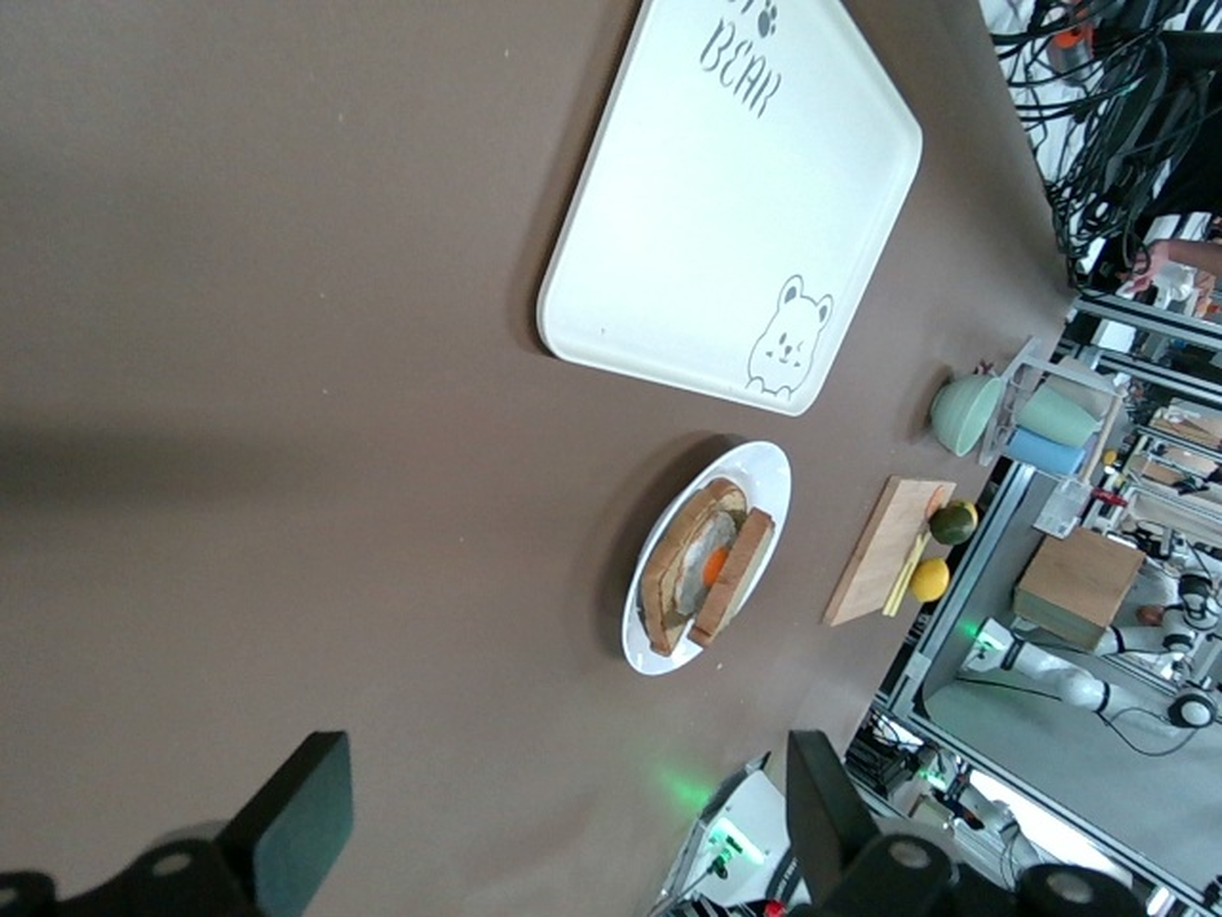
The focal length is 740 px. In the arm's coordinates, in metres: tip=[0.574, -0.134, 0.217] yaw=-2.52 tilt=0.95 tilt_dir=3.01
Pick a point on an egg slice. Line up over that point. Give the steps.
Egg slice: at (701, 562)
Spot straight below the gripper: (183, 386)
Gap right in the image ≈ 0.287 m
Gap up in the image ≈ -0.287 m
Image right, in the arm's axes = (cos(yaw), sin(yaw)) = (cos(-2.52), sin(-2.52)) = (-0.813, -0.582)
Image up, in the arm's axes = (-sin(yaw), cos(yaw)) = (0.582, -0.813)
Move = gap right × image right + gap up × image up = 0.287 × (-0.813, -0.582) + (-0.287) × (0.582, -0.813) = (-0.400, 0.066) m
Target = tip + move = (0.574, -0.134) + (-0.400, 0.066) = (0.174, -0.068) m
Distance to move = √((-0.400)² + 0.066²) = 0.405 m
Lined up to begin with (within 0.02 m)? 0.405 ≥ 0.02, so no
